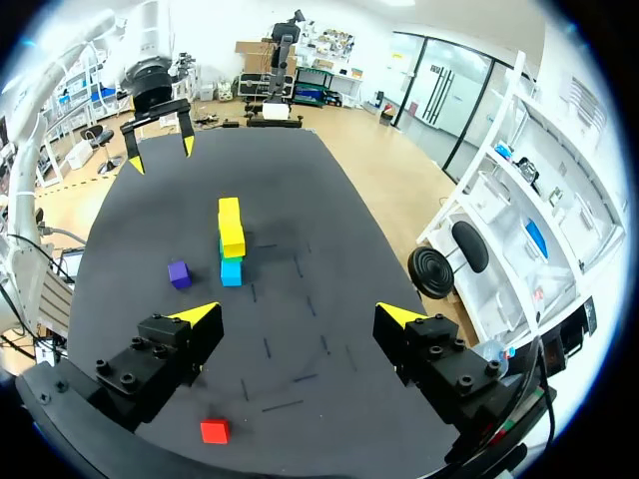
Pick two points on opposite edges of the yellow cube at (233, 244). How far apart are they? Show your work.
Real size: about 4.6 cm
Edge pixels: (230, 223), (235, 257)
Size in the image = sqrt((235 - 230)^2 + (257 - 223)^2) = 34 px
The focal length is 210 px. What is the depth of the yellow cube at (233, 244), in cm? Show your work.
Depth = focal length * real size / size in the image = 210 * 4.6 / 34 = 28.4 cm
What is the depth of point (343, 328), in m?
0.303
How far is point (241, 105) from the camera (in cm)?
291.7
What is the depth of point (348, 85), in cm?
365.6
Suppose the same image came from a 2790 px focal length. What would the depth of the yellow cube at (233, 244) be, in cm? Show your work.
Depth = focal length * real size / size in the image = 2790 * 4.6 / 34 = 377.5 cm
